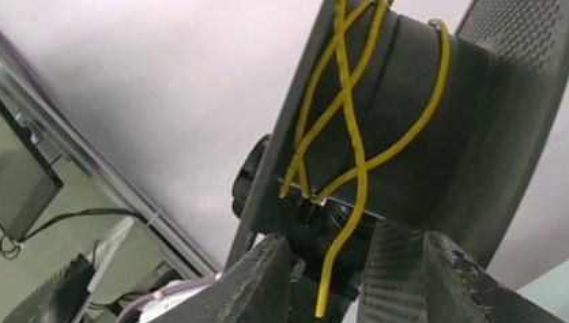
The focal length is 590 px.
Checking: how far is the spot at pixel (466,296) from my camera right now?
about 9.6 centimeters
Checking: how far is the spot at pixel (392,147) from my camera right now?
about 20.9 centimeters
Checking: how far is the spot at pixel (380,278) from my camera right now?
about 25.2 centimeters
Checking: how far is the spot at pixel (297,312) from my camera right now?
about 46.5 centimeters
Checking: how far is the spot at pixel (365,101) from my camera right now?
about 21.8 centimeters
